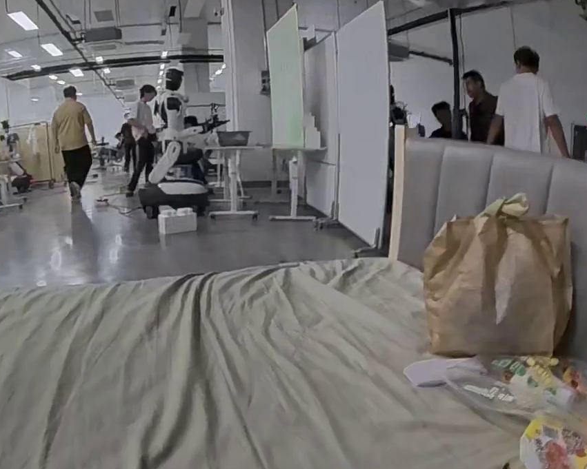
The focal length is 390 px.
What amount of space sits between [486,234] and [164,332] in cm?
58.3

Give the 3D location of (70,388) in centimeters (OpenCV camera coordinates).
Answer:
(-31.0, 21.9, 46.1)

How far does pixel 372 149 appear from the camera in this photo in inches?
113.41

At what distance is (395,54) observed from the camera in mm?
8510

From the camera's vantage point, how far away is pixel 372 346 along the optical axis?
67.1 centimetres

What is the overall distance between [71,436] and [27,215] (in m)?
4.859

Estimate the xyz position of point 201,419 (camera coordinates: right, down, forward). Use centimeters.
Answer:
(-10.7, 23.4, 44.9)

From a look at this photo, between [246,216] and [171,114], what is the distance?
4.181 feet

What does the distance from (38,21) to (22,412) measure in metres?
7.830

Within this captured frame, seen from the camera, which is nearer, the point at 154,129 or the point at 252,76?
the point at 154,129

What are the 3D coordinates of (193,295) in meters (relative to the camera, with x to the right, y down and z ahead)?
(-0.212, 0.129, 0.812)

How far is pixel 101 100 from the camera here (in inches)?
241.12

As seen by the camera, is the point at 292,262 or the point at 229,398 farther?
the point at 292,262

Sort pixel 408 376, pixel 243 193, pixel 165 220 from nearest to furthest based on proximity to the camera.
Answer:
pixel 408 376 → pixel 165 220 → pixel 243 193

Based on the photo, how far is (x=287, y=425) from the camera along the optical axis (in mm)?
459

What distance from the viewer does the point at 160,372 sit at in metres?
0.536

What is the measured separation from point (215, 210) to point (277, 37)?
80.99 inches

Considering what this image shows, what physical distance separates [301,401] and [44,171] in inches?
273.66

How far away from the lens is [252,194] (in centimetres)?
512.4

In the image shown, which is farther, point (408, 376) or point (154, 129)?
point (154, 129)

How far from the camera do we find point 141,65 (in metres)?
6.369

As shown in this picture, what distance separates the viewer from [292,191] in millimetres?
4080

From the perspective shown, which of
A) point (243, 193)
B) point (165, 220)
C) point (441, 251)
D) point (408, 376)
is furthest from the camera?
point (243, 193)
